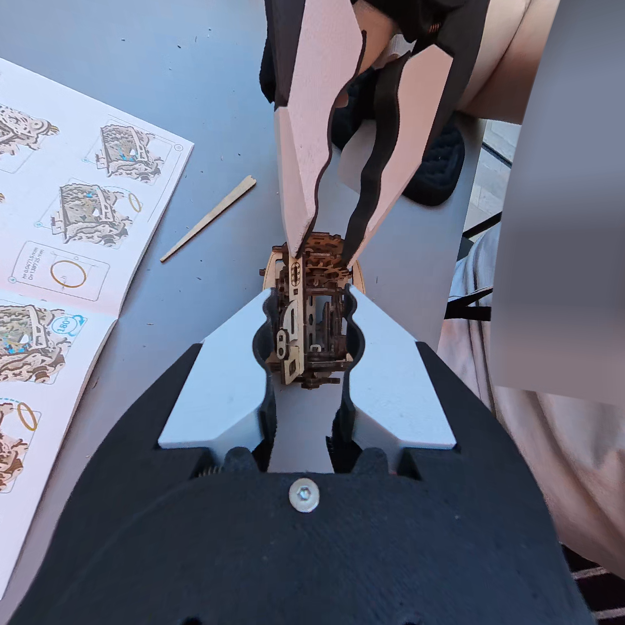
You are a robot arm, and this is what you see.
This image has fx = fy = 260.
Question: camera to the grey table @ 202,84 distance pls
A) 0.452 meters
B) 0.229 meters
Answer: B

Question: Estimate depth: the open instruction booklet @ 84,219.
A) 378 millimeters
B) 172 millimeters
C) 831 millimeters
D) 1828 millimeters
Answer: B

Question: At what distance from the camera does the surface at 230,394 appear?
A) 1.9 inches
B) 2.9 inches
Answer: B

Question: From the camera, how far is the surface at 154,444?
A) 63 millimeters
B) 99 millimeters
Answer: A

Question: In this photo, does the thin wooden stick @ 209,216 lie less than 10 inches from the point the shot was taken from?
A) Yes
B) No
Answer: A

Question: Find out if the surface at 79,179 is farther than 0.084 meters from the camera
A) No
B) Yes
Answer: B

